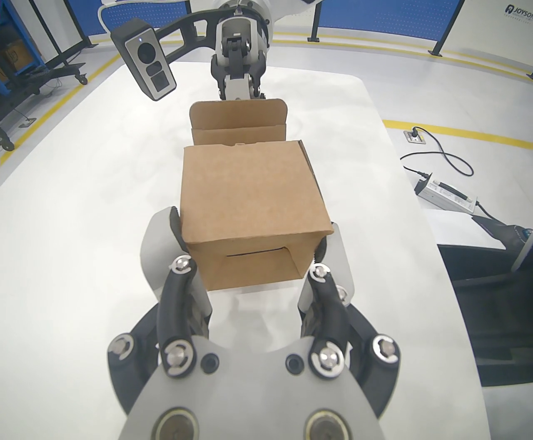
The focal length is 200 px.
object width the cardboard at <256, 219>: 8 centimeters.
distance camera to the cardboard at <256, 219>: 10 centimeters.
